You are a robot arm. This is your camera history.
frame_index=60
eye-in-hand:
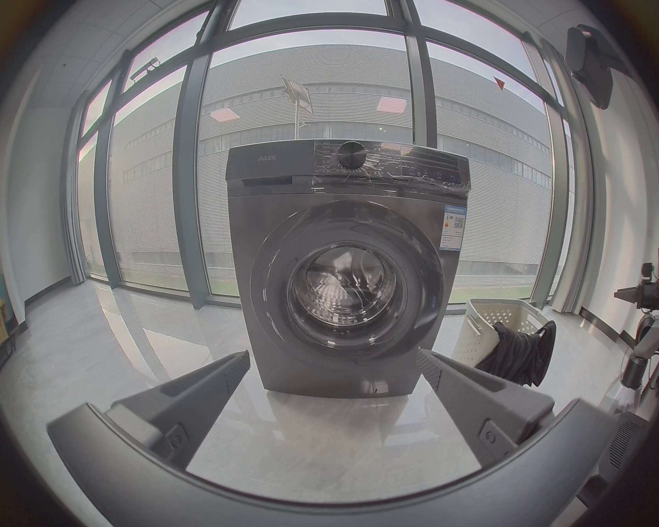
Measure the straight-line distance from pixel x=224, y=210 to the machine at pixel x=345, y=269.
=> ~100.6 centimetres
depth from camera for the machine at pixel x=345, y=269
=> ~43.3 centimetres
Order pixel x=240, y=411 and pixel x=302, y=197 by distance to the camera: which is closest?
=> pixel x=302, y=197
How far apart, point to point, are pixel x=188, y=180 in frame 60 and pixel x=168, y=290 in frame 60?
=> ~98.4 centimetres
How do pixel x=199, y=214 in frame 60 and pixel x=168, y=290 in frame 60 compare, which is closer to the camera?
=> pixel x=199, y=214 in frame 60
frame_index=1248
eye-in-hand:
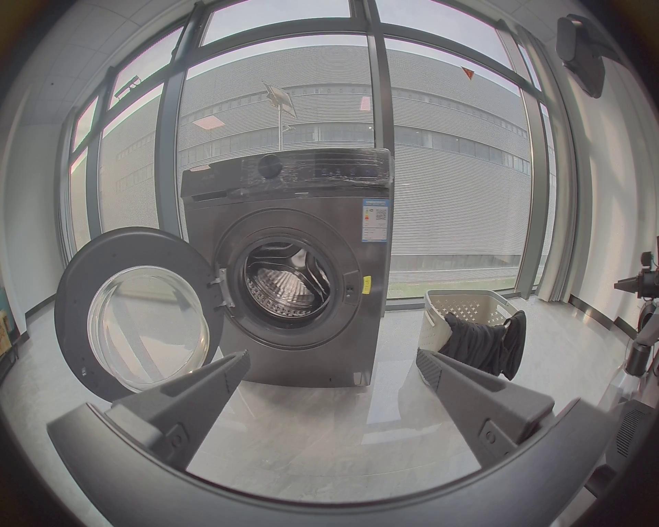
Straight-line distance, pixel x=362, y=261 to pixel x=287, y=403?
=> ~60.3 centimetres
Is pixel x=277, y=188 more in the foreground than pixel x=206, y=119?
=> yes
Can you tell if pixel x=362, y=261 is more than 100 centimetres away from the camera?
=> no
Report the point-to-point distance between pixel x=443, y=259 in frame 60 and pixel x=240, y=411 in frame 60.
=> ~82.6 centimetres
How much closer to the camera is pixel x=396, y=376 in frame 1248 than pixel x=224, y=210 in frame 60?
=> 36.9 centimetres
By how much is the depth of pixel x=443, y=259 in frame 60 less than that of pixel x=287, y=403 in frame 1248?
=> 17.1 centimetres
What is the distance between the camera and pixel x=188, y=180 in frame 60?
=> ~91.4 centimetres
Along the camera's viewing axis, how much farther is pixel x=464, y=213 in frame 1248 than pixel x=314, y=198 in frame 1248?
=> ~62.5 centimetres
